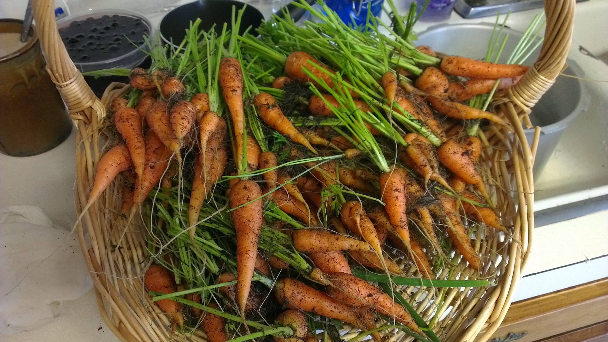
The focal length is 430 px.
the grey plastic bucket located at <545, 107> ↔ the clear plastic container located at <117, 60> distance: 61 cm.
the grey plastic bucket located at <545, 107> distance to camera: 64 cm.
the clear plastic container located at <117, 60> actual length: 12 cm.
